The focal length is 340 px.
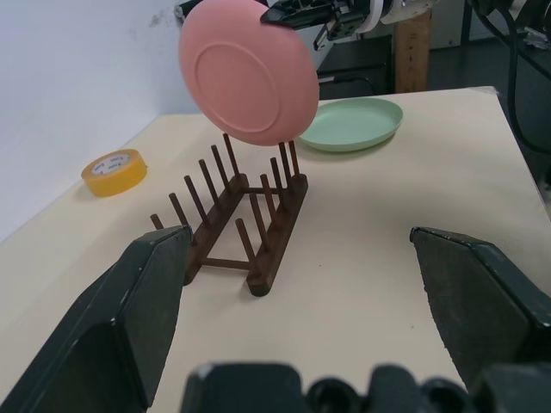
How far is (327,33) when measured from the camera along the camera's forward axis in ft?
1.09

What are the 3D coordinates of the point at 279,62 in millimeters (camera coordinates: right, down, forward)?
(4, -140, 324)

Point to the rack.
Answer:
(236,220)

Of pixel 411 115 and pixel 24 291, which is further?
pixel 411 115

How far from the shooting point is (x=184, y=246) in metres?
0.10

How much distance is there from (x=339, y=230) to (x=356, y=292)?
0.297 ft

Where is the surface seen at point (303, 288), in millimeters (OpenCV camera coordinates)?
(29, 80, 342)

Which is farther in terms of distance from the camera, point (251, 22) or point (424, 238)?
point (251, 22)

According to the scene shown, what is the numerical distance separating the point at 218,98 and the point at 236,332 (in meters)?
0.25

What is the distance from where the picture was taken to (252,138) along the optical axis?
1.337ft

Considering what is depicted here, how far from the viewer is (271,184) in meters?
0.51

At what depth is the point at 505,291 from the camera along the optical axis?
6.5 centimetres

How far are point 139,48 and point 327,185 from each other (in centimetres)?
60.1

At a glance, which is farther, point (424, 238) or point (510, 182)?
point (510, 182)

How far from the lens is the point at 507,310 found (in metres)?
0.07

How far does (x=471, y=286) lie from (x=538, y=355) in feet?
0.06

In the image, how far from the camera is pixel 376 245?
366 mm

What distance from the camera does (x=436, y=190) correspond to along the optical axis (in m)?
0.42
